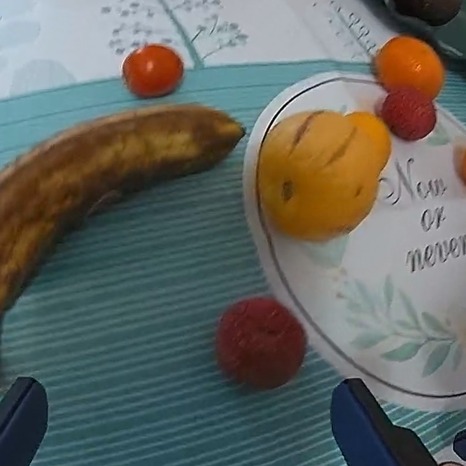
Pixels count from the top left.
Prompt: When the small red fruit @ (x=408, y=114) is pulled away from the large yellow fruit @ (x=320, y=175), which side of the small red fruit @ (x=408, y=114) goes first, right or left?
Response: right

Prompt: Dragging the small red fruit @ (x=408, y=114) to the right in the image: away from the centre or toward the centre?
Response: away from the centre

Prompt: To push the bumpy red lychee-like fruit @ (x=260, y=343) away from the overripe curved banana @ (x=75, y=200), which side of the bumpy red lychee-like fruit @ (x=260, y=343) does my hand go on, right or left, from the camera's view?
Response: left

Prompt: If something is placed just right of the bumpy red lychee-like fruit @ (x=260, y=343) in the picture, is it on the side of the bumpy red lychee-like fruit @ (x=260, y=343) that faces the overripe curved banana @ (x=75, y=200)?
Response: no

